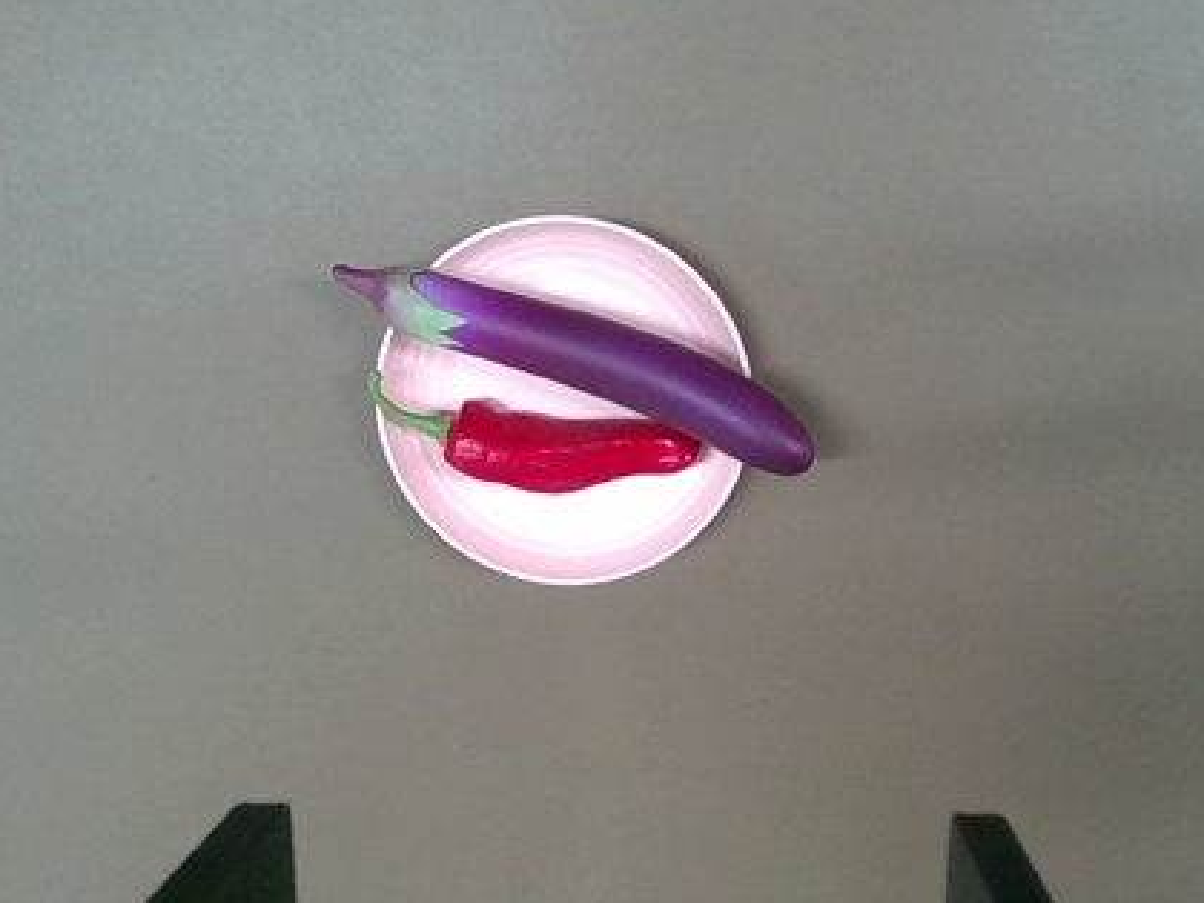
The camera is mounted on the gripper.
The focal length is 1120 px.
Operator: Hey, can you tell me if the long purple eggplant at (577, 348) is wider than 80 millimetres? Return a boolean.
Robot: False
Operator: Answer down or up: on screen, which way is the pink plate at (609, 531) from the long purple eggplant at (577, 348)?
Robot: Down
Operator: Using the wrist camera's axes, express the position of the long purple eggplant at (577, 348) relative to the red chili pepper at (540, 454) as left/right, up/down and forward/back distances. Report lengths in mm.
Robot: 23 millimetres to the right; 51 millimetres up; 38 millimetres back
